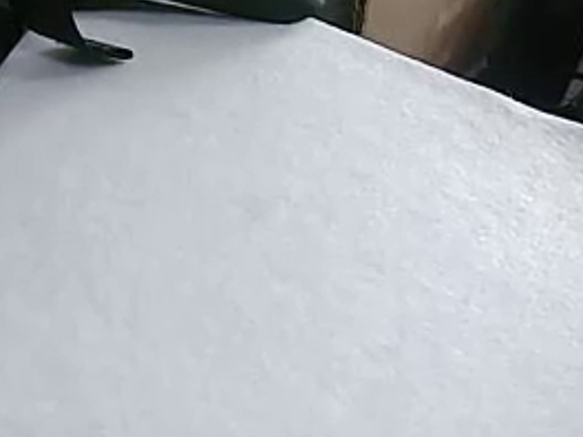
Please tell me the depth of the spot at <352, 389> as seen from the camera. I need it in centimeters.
33.2 centimeters.
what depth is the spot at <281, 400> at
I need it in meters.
0.326 meters.
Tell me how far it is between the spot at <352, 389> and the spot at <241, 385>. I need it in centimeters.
3.7 centimeters.
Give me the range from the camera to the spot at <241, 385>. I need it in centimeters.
33.0 centimeters.
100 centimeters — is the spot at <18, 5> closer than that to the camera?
Yes.
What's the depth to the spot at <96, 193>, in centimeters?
40.3 centimeters.
